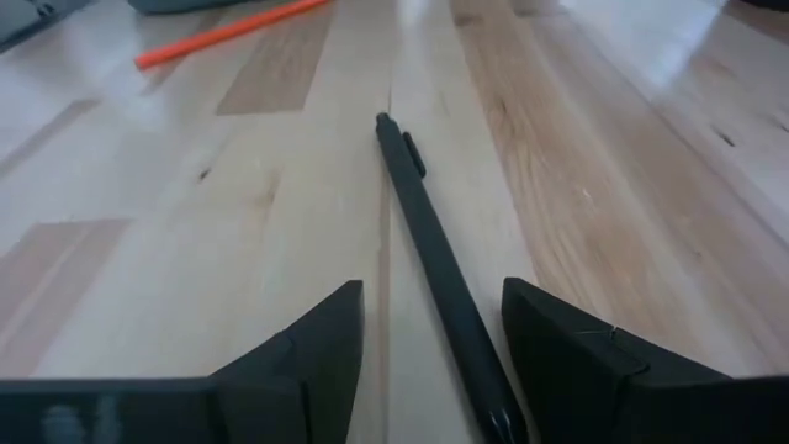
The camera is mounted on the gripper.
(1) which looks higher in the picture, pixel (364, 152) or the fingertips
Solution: In the picture, pixel (364, 152) appears higher than the fingertips.
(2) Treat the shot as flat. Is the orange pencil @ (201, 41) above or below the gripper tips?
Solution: The orange pencil @ (201, 41) appears above the gripper tips in the shot.
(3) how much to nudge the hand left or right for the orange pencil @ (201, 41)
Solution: It's 0.142 m left.
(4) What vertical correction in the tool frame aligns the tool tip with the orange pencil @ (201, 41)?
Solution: Estimate: 0.077 m up.
